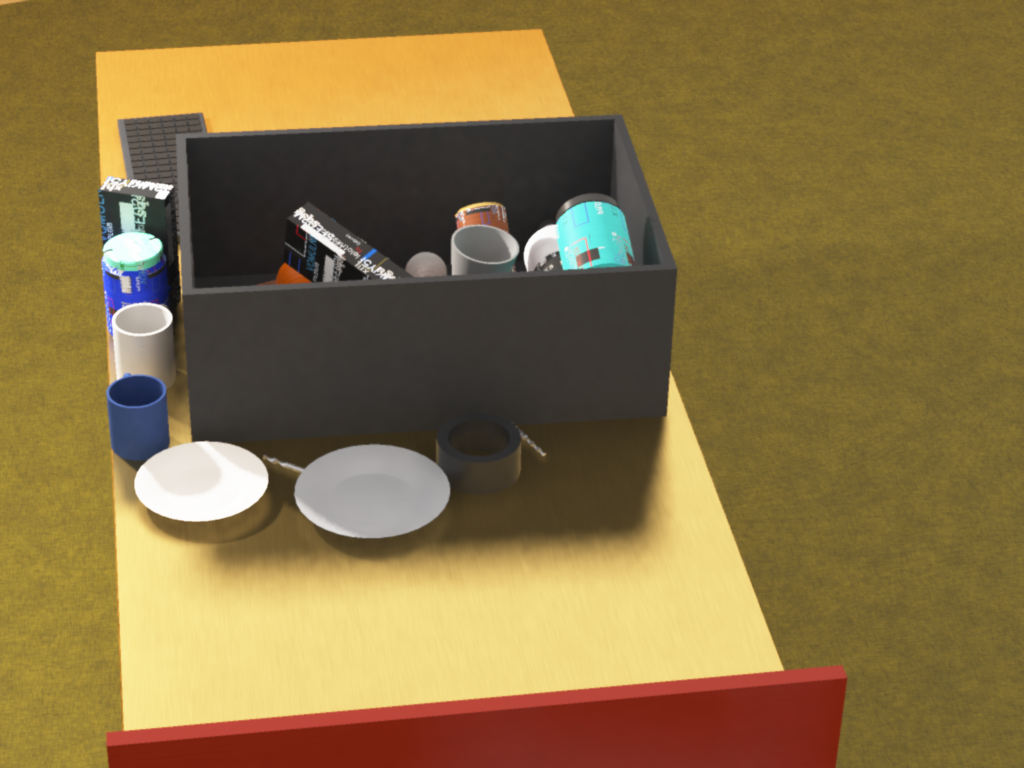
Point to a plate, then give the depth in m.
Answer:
(372,491), 2.921 m

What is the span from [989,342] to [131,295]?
2.23m

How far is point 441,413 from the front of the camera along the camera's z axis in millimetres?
3022

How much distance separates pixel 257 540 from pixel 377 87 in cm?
115.6

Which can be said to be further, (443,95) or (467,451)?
(443,95)

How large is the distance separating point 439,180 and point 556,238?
195 mm

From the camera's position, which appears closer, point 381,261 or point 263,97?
point 381,261

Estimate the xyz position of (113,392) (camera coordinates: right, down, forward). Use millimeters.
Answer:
(-490, 10, 2972)

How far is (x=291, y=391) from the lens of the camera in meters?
2.97

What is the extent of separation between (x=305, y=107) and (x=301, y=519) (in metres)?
1.04

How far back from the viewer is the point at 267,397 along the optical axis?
2974mm

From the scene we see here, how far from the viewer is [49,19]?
5.94 metres

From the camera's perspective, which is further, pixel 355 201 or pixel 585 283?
pixel 355 201

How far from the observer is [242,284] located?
3303mm

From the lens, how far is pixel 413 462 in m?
2.95

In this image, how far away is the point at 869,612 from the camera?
4.13m

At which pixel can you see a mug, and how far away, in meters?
[145, 342], 3.042 meters

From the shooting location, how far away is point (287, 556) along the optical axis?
282.0cm

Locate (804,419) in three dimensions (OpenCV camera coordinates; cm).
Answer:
(55.7, 6.8, 460.0)
